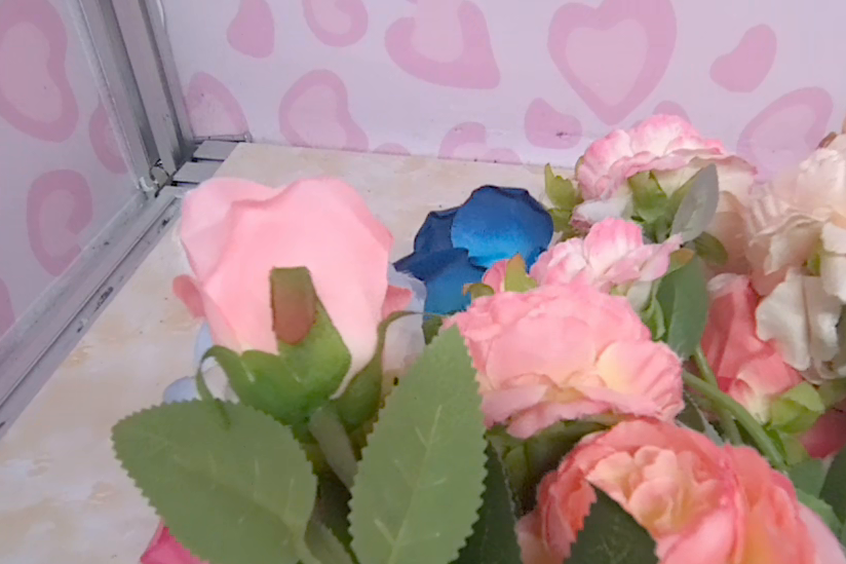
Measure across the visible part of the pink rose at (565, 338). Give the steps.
Real size ≈ 3.4 cm
Opposite edges: (558, 284), (576, 419)
Apparent size = sqrt((576 - 558)^2 + (419 - 284)^2) = 136 px
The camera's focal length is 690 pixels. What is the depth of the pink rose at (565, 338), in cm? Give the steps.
Distance = focal length * real size / apparent size = 690 * 3.4 / 136 = 17.2 cm
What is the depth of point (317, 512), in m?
0.155
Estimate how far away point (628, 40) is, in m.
0.405
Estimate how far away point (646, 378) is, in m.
0.173
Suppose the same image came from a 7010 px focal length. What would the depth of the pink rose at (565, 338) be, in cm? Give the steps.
Distance = focal length * real size / apparent size = 7010 * 3.4 / 136 = 175.2 cm
